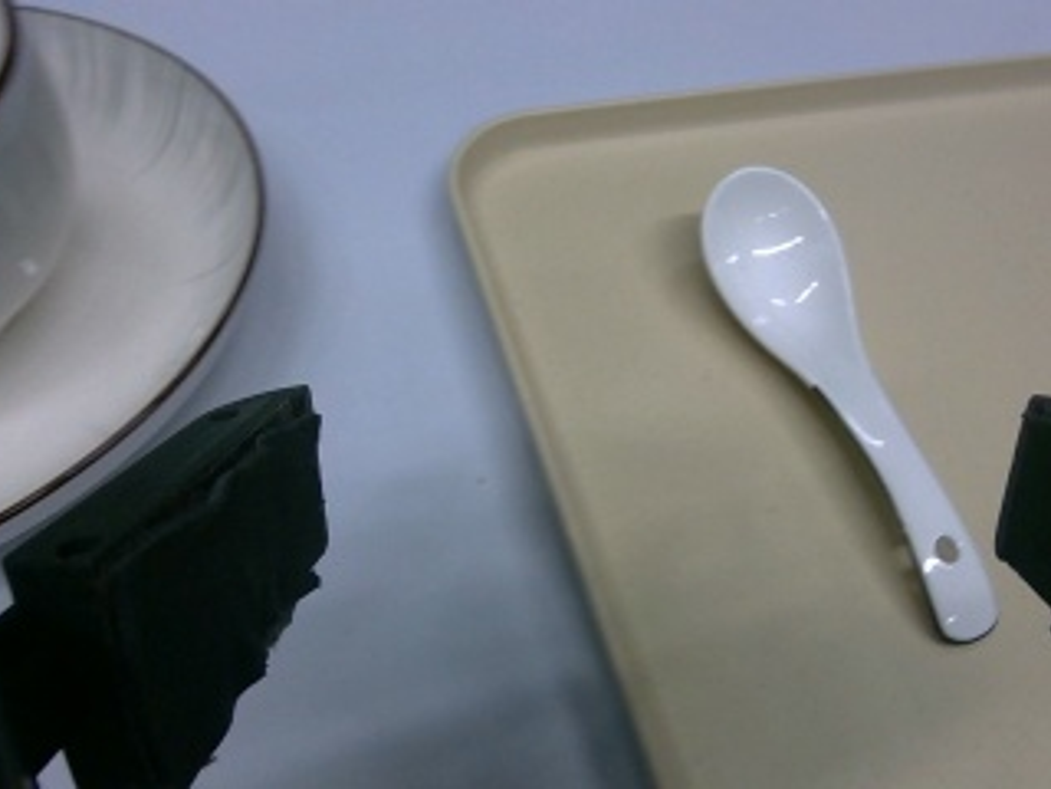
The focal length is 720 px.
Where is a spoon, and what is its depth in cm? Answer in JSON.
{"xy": [835, 363], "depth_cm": 19.4}
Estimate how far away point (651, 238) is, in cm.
22.3
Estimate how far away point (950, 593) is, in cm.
16.5
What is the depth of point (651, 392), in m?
0.192
